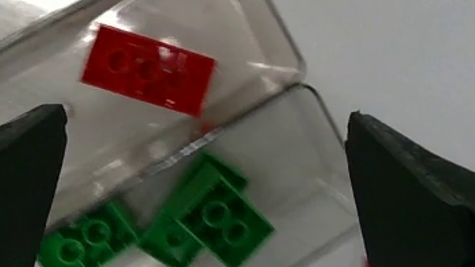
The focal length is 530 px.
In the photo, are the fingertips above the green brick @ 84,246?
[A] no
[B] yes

[B] yes

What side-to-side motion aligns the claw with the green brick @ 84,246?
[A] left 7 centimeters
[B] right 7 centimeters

[A] left 7 centimeters

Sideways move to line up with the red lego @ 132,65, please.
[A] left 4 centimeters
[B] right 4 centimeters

[A] left 4 centimeters

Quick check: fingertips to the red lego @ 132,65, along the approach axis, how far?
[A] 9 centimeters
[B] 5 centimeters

[A] 9 centimeters

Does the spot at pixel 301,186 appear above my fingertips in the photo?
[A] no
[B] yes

[A] no

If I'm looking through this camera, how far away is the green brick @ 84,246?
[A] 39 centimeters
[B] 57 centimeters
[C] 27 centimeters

[C] 27 centimeters

